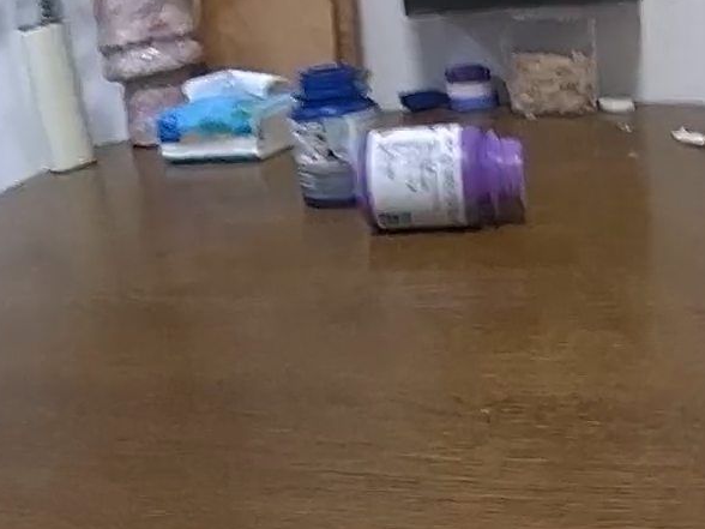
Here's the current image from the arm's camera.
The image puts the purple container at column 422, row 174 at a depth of 41 cm.
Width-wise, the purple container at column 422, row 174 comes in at 6 cm.
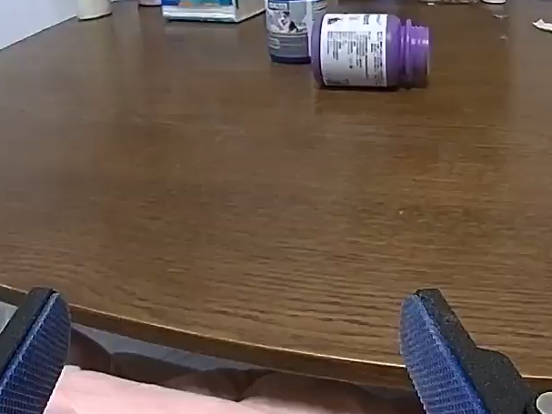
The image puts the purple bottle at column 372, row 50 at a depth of 45 cm.
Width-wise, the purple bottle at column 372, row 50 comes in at 6 cm.
